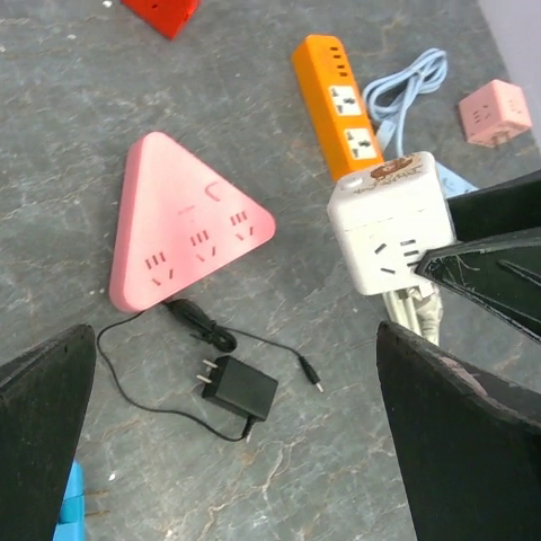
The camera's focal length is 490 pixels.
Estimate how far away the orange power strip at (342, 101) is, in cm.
52.6
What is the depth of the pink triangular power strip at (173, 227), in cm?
36.9
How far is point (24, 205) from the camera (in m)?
0.356
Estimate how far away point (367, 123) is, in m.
0.516
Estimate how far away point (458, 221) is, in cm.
28.9
